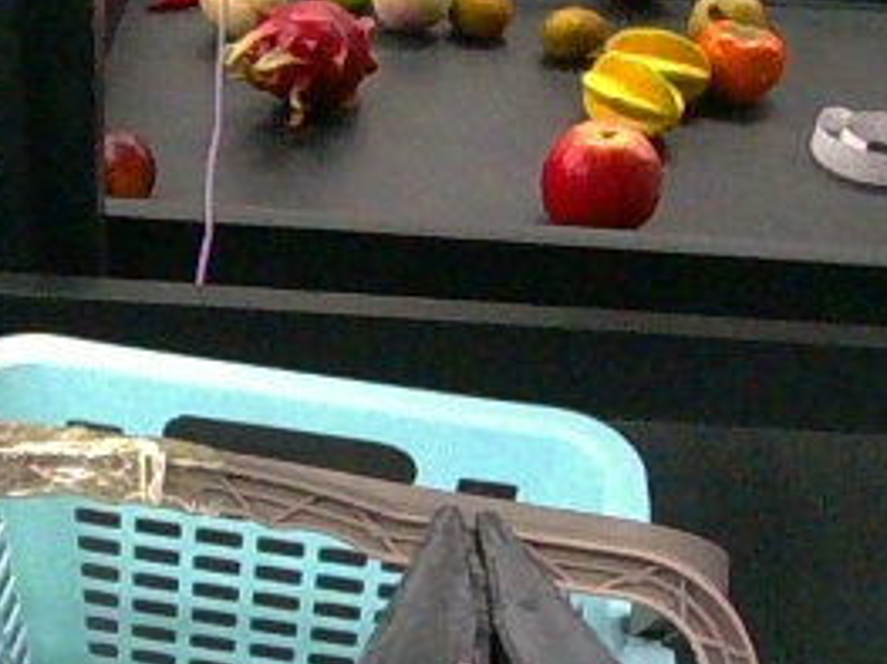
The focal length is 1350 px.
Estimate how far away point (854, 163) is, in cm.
120.9
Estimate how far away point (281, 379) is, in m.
0.571
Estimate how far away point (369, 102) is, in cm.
126.9
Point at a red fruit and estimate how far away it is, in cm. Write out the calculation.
Pixel: (602, 180)
Edge pixels: (544, 175), (662, 175)
Span in pixels = 662 - 544 = 118 px
True span ≈ 9.2 cm
Distance = focal length · true span / span in pixels = 1350 · 9.2 / 118 = 105.3 cm
